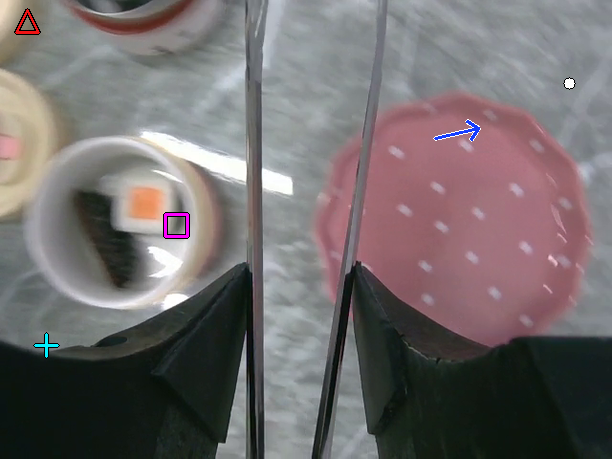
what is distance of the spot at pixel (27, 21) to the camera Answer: 11.4 in
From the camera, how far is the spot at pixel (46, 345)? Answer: 11.6 in
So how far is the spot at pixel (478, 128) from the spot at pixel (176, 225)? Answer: 9.1 in
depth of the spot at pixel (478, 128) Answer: 10.9 in
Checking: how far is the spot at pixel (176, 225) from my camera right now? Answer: 10.4 in
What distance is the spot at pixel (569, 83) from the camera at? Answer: 11.3 in
